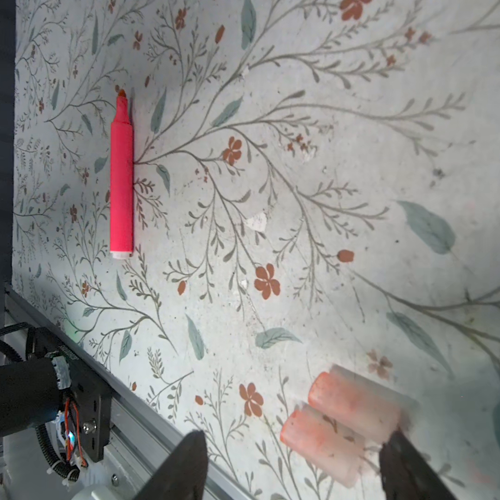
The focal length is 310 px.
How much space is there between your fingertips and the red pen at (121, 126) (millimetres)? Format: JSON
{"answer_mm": 249}
